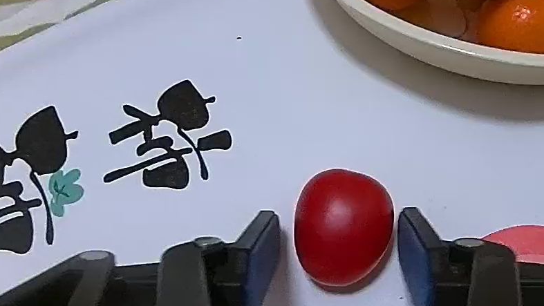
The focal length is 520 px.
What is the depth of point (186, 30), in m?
0.234
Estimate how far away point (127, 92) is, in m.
0.211
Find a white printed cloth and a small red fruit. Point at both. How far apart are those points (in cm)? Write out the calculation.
White printed cloth: pixel (222, 75), depth ≈ 21.4 cm
Small red fruit: pixel (343, 226), depth ≈ 14.5 cm
Gap across the image ≈ 6.9 cm
Depth gap = 21.4 − 14.5 = 6.9 cm
Distance = √(gap across the image² + depth gap²) = √(6.9² + 6.9²) = 9.8 cm
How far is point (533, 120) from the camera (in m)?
0.192
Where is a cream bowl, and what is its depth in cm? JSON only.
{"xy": [492, 61], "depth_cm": 16.9}
